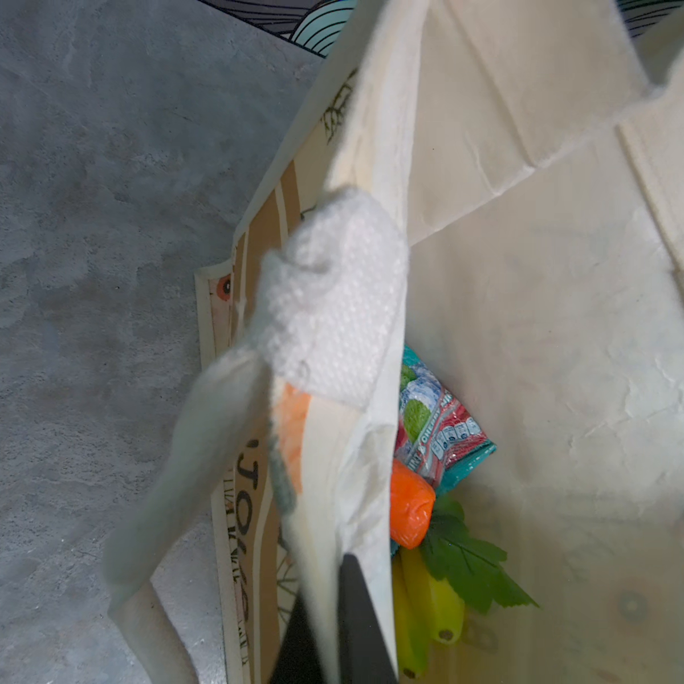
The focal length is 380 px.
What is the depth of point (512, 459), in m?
0.260
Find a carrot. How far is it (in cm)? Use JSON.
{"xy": [412, 492], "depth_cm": 22.5}
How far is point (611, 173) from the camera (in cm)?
15.7
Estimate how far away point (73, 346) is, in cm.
28.4
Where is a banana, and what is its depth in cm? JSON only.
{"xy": [435, 602], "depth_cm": 21.1}
